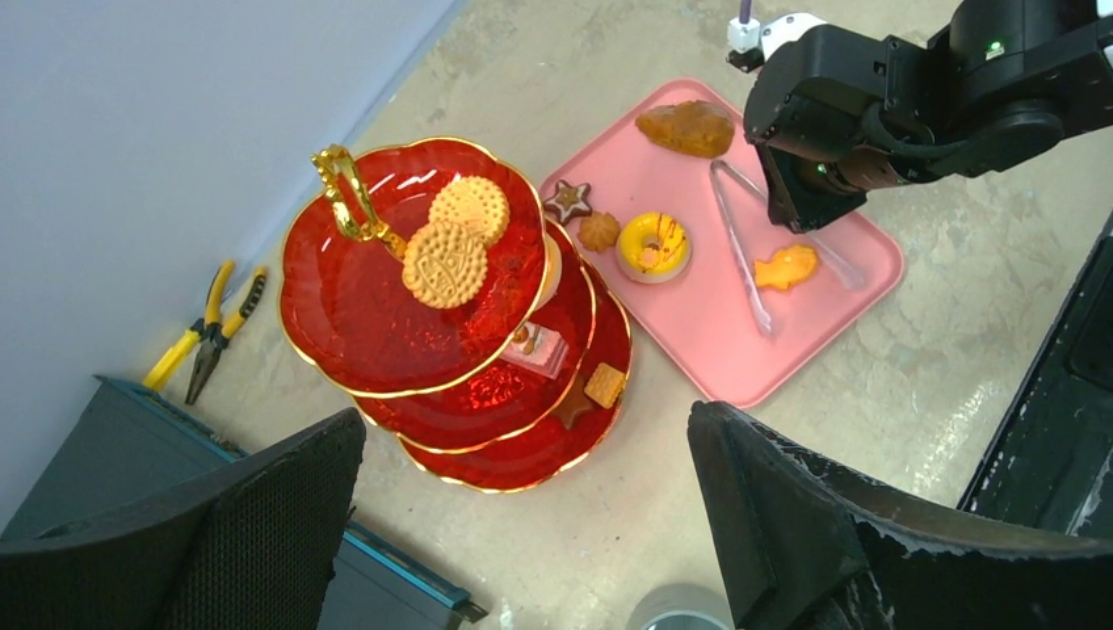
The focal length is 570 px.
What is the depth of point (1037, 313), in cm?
47.2
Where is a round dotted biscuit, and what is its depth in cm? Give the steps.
Location: (446, 255)
Opposite edges: (444, 222), (444, 309)
Apparent span = 309 - 222 = 87 px
Physical span ≈ 4.7 cm
Distance = focal length * physical span / apparent span = 570 * 4.7 / 87 = 30.8 cm
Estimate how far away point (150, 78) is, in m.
0.495
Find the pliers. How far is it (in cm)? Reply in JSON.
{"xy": [214, 328], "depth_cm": 61.1}
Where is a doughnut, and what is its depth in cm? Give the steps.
Location: (655, 246)
Opposite edges: (617, 248), (689, 248)
Apparent span = 689 - 617 = 72 px
Physical span ≈ 6.6 cm
Distance = focal length * physical span / apparent span = 570 * 6.6 / 72 = 52.2 cm
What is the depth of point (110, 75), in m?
0.473
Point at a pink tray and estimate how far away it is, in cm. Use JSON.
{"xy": [693, 314], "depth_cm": 52.4}
